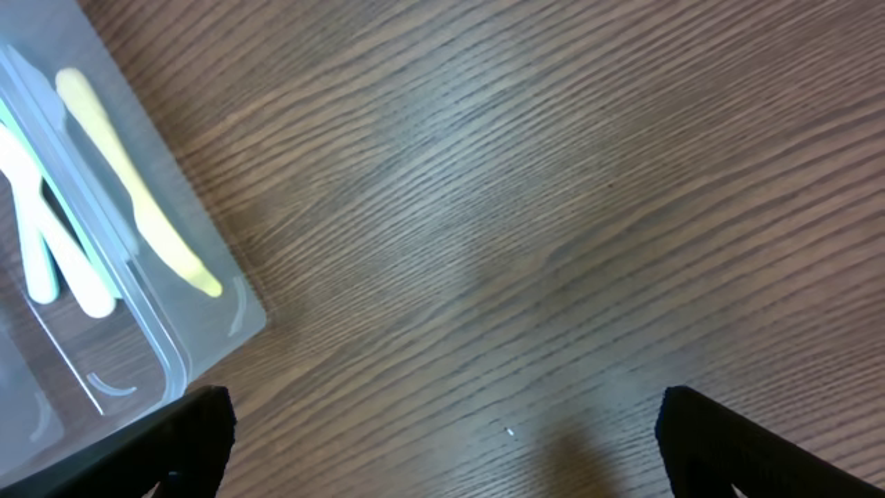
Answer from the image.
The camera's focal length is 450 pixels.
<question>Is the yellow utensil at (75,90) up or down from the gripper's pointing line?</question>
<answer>up</answer>
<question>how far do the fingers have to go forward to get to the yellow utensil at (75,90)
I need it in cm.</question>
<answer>about 23.2 cm</answer>
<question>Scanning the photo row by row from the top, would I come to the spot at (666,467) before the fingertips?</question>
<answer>no</answer>
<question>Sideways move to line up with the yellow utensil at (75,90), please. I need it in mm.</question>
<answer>left: 238 mm</answer>
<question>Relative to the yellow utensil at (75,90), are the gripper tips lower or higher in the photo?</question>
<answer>lower</answer>
